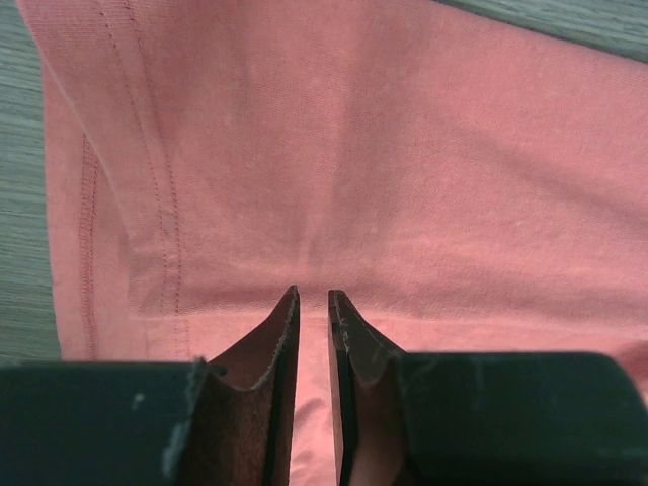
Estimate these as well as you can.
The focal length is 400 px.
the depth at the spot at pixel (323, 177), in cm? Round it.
15 cm
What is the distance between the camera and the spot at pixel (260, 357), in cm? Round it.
8 cm
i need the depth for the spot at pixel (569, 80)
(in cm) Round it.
13 cm
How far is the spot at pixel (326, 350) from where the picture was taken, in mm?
201 mm
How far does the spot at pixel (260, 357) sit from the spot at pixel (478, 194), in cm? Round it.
11 cm
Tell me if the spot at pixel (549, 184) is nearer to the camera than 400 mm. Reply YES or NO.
YES
